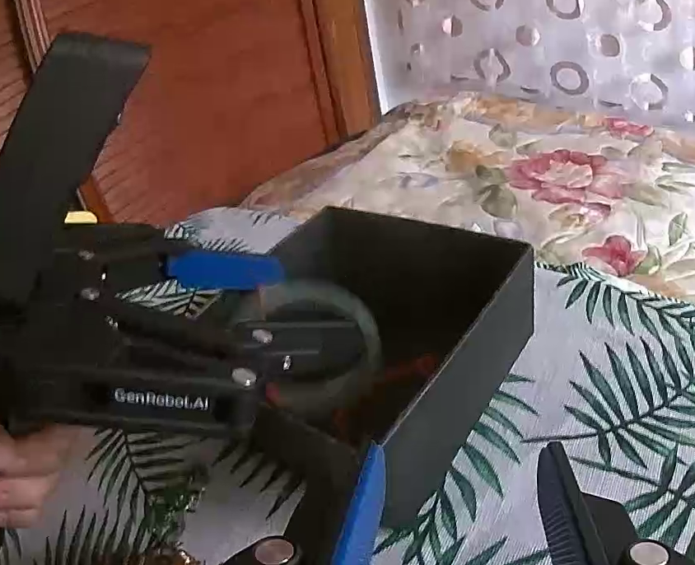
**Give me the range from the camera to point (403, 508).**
18 centimetres

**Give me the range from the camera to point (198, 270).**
23 centimetres

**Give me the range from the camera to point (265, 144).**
122 centimetres

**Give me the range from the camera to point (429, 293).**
26 centimetres

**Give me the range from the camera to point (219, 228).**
45 centimetres

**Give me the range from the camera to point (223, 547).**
20 centimetres

